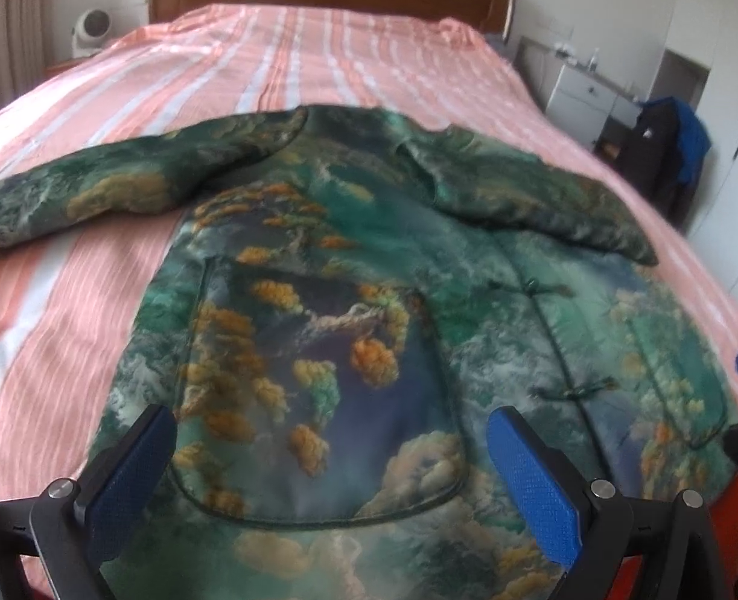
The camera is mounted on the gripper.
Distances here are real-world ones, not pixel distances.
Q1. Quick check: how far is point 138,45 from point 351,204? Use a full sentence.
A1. The segment joining point 138,45 and point 351,204 has a length of 147.2 centimeters.

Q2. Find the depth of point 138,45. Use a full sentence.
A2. In this image, the depth of point 138,45 is roughly 101.6 centimeters.

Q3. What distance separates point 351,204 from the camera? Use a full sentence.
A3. In camera coordinates, point 351,204 has a depth of 30.8 centimeters.

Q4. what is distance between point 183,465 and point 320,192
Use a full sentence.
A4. The vector from point 183,465 to point 320,192 has a length of 24.5 centimeters.

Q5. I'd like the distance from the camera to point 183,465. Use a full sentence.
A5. Point 183,465 is at a depth of 12.8 centimeters.

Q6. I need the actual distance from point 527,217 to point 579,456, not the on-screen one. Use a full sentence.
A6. In the real scene, point 527,217 and point 579,456 are separated by 23.3 centimeters, point to point.

